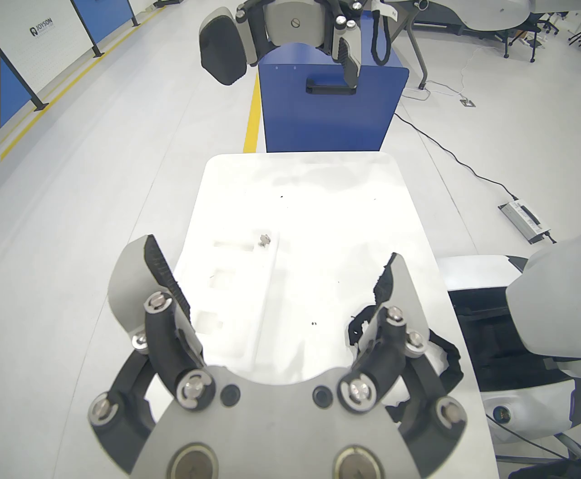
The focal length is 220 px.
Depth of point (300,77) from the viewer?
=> 0.58 m.
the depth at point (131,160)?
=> 1.63 m.
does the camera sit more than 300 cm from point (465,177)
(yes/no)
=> No.
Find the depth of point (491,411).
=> 0.51 m.
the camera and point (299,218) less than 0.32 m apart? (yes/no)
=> No.
